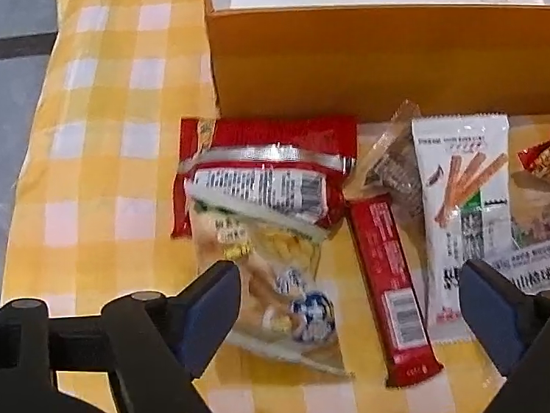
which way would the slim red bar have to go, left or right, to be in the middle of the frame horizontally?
Left

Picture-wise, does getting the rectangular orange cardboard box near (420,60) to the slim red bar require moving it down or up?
Down

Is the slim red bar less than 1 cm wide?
No

